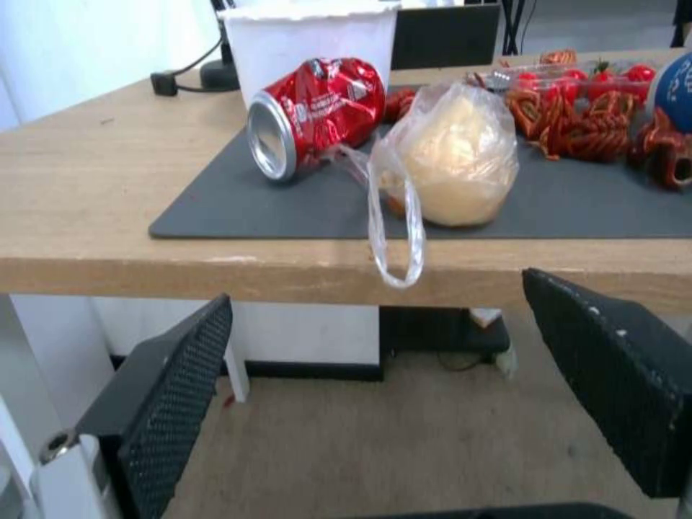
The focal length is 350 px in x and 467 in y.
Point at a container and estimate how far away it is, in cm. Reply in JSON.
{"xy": [277, 34], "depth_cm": 35.0}
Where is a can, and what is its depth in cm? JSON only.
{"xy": [328, 103], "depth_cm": 30.8}
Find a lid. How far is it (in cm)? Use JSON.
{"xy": [270, 135], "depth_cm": 26.7}
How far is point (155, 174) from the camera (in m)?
0.331
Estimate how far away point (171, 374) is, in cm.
8.3
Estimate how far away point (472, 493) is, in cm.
90.1
